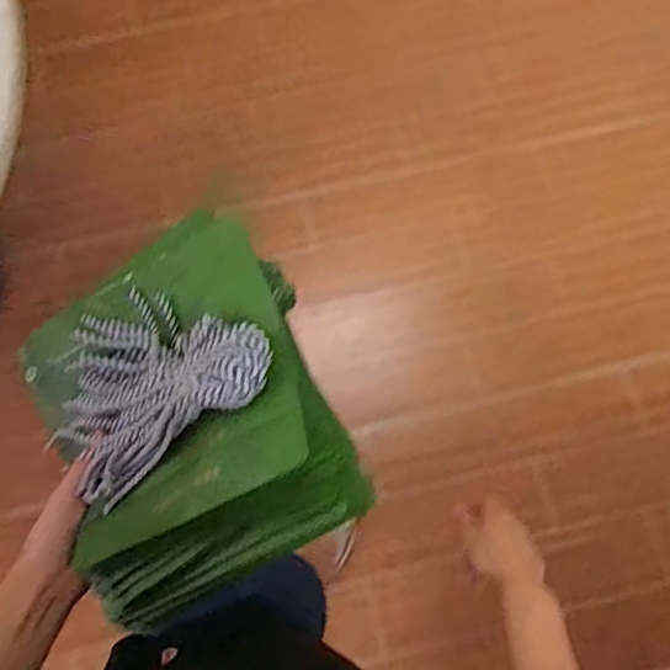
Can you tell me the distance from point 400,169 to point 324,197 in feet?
0.681

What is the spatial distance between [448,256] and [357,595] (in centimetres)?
77.4

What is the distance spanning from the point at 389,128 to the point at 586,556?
1.088 m

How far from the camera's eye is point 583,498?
1463mm

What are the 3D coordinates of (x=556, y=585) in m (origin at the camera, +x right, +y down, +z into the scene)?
(0.444, 0.503, 1.405)

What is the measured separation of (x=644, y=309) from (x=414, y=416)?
23.05 inches

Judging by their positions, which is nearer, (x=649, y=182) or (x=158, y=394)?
(x=158, y=394)

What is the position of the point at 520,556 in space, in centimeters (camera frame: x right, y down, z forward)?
(15.9, 19.0, 60.0)

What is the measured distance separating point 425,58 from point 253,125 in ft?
1.610

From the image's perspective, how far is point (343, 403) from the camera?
149.8 centimetres

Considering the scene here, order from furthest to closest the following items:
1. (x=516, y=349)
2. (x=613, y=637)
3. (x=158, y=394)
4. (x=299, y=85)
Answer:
1. (x=299, y=85)
2. (x=516, y=349)
3. (x=613, y=637)
4. (x=158, y=394)

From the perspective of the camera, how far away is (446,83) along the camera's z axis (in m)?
1.792

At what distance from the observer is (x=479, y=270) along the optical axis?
163.1cm

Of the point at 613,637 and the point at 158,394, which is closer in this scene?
the point at 158,394

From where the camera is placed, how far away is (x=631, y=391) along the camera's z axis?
151.6cm

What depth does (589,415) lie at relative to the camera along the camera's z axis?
4.936 feet

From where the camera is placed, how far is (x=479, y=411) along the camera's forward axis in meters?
1.524

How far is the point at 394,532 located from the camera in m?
1.435

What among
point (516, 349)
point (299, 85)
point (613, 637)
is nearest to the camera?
point (613, 637)

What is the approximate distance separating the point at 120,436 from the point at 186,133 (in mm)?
1317

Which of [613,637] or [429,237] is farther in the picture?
[429,237]

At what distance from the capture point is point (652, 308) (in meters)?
1.590

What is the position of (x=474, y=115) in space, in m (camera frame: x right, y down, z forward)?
(0.357, -0.561, 1.787)
